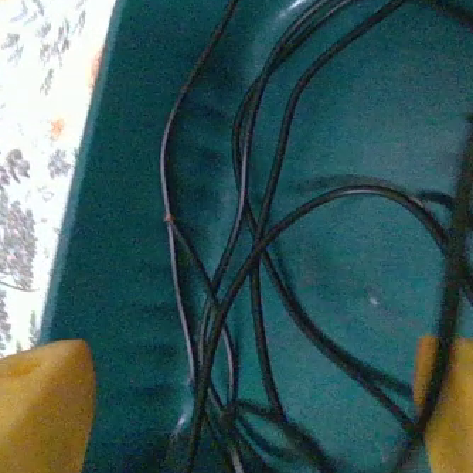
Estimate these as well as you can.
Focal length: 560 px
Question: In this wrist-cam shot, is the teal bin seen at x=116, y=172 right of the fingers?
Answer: No.

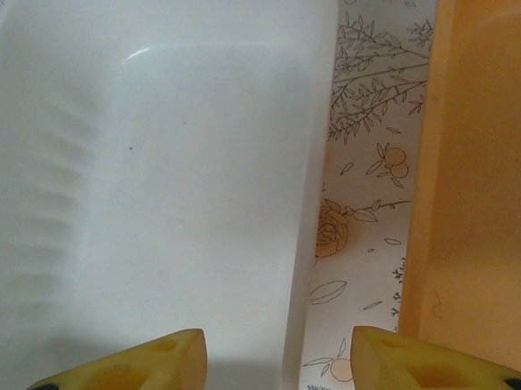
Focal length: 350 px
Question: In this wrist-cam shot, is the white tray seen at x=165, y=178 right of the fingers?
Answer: No.

